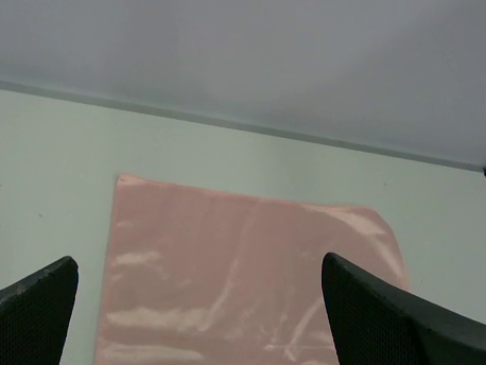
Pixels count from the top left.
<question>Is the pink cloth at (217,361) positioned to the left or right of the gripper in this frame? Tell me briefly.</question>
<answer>The answer is right.</answer>
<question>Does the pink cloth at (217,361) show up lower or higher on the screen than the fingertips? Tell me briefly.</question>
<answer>In the picture, the pink cloth at (217,361) appears lower than the fingertips.</answer>
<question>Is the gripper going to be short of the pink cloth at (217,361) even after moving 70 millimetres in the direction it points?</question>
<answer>yes</answer>
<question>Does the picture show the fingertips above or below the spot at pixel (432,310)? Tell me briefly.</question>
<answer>In the picture, the fingertips are above the spot at pixel (432,310).</answer>
